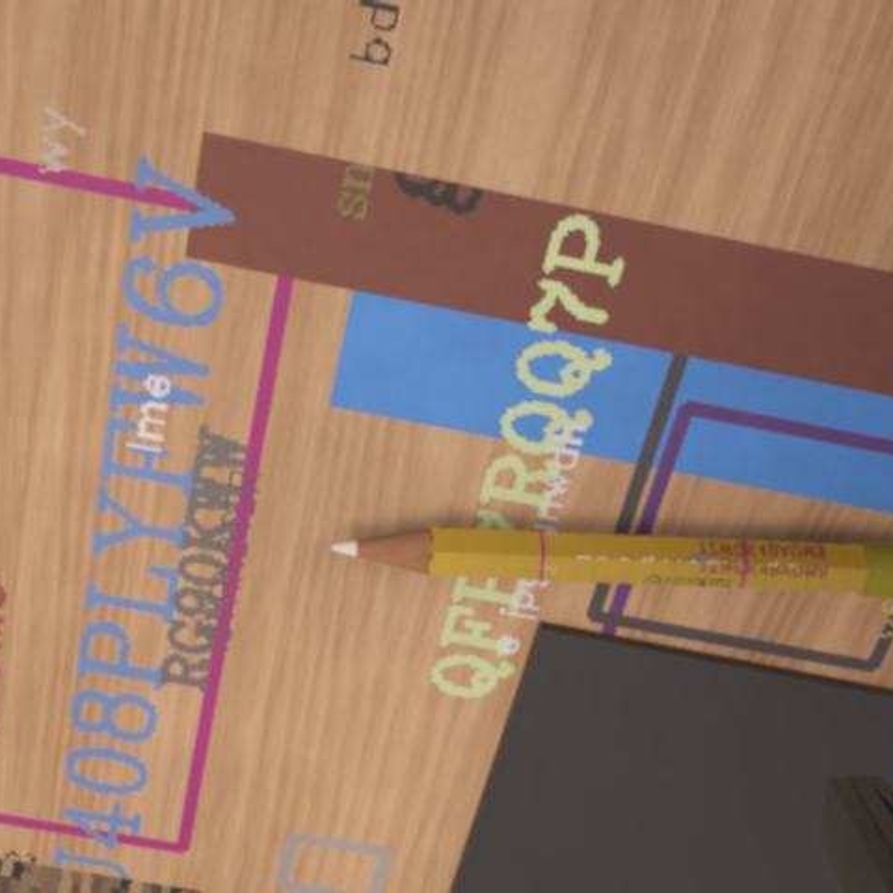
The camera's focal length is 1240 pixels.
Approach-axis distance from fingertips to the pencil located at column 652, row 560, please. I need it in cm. 8.0 cm
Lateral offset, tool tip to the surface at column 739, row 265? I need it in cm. 5.7 cm right
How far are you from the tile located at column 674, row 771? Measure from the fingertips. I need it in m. 0.123 m
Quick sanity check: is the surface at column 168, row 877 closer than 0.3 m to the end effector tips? yes
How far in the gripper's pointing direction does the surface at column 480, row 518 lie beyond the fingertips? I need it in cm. 8.9 cm
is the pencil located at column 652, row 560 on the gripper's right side yes
